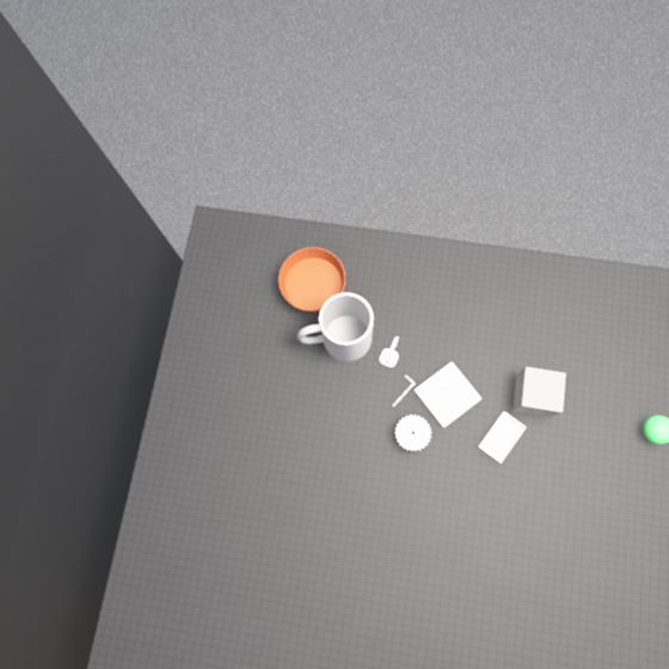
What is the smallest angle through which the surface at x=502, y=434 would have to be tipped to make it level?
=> 0°
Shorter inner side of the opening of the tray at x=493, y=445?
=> 34 mm
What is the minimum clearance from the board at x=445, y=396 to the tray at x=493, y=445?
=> 37 mm
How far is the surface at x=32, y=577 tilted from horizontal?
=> 90°
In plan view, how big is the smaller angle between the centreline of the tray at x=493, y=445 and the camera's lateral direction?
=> 52°
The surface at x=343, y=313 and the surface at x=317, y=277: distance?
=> 76 mm
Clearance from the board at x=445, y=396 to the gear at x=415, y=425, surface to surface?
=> 17 mm
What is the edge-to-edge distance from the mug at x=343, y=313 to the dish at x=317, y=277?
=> 13 mm
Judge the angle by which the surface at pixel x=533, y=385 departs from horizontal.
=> 0°
